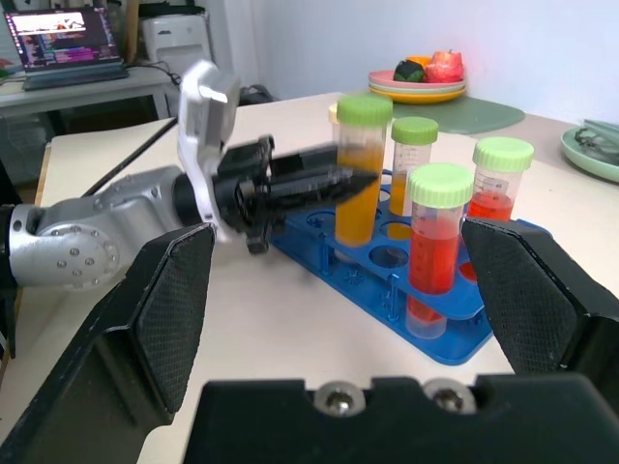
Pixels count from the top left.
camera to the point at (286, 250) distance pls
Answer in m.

0.34 metres

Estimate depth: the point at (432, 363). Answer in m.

0.25 metres

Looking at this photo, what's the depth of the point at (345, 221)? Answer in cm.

27 centimetres

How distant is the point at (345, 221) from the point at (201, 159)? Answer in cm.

10 centimetres

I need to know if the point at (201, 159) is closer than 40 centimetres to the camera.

yes

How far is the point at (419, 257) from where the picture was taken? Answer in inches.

9 inches

